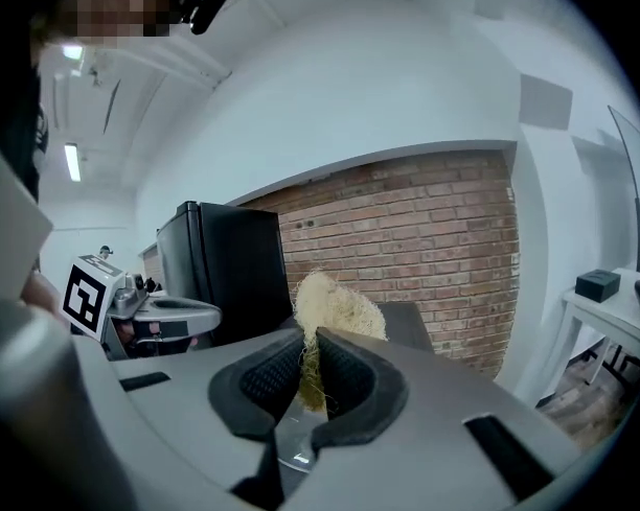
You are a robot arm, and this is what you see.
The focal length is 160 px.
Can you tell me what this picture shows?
A gripper with dark, textured jaws is holding a pale, fibrous object in a white room with a brick wall section.
the depth at point x=294, y=263 in cm? Just the number.
90.1
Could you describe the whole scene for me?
The view looks out over a grey gripper, with a straw-coloured, bristly object between its black jaws. Behind it are white walls, a recessed stretch of red brick and a tall black cabinet-like object. On the left is another device bearing a black-and-white marker, and on the right a small dark box sits on a white table.
does the camera sit more than 6 centimeters from the fibre scrubber seen at x=338, y=304
Yes.
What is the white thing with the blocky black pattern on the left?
It's a marker cube with a square black-and-white code printed on it.
how far away is point x=318, y=298 from the camera in this shot
In cm, please. Just the number.
11.8
So how much further back is point x=288, y=142 than point x=222, y=228, then in cm? Just the number.
27.6
